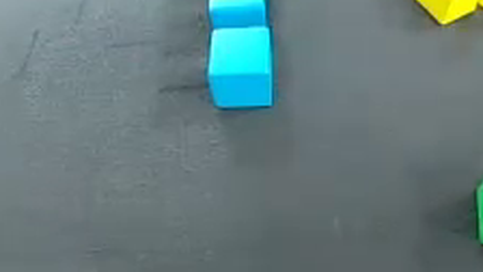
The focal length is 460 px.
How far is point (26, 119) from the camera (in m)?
0.243
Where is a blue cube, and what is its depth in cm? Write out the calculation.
Position in the image: (238, 52)
Edge pixels: (240, 29), (240, 106)
Span in the image = 106 − 29 = 77 px
True span ≈ 4.0 cm
Distance from the camera = focal length × true span ÷ span in the image = 460 × 4.0 ÷ 77 = 23.9 cm
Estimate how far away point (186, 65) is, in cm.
25.7
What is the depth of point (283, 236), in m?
0.210
